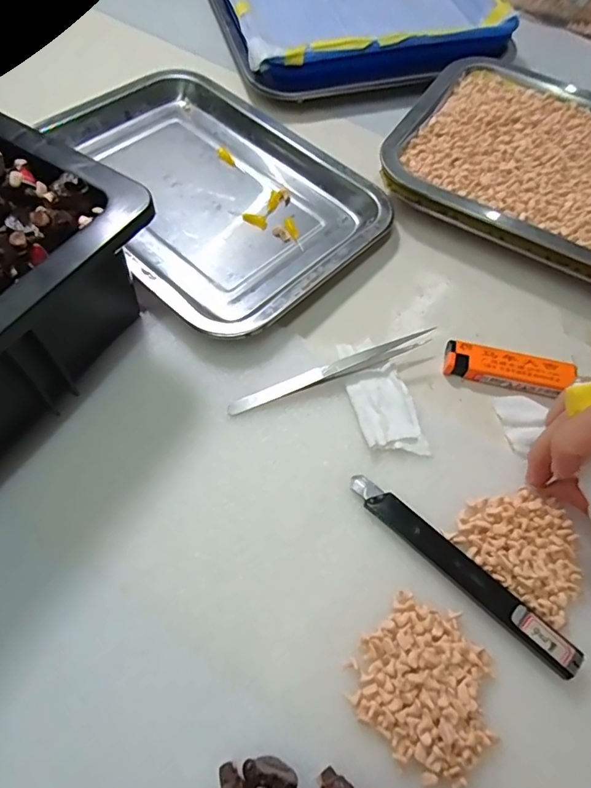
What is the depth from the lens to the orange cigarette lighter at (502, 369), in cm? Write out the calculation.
Edge pixels: (444, 355), (575, 382)
Real span across the view ≈ 8.6 cm
Span in pixels = √((575 − 444)² + (382 − 355)²) = 134 px
Focal length ≈ 490 px
Distance = focal length × real span ÷ span in pixels = 490 × 8.6 ÷ 134 = 31.4 cm
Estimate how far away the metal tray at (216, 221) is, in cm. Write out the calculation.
Edge pixels: (134, 81), (304, 301)
Real span across the view ≈ 21.1 cm
Span in pixels = √((304 − 134)² + (301 − 81)²) = 278 px
Distance = focal length × real span ÷ span in pixels = 490 × 21.1 ÷ 278 = 37.2 cm
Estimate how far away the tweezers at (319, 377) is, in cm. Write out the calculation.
Edge pixels: (229, 407), (430, 337)
Real span across the view ≈ 13.4 cm
Span in pixels = √((430 − 229)² + (407 − 337)²) = 213 px
Distance = focal length × real span ÷ span in pixels = 490 × 13.4 ÷ 213 = 30.8 cm
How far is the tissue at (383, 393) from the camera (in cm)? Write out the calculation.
Edge pixels: (336, 345), (428, 455)
Real span across the view ≈ 8.8 cm
Span in pixels = √((428 − 336)² + (455 − 345)²) = 143 px
Distance = focal length × real span ÷ span in pixels = 490 × 8.8 ÷ 143 = 30.2 cm
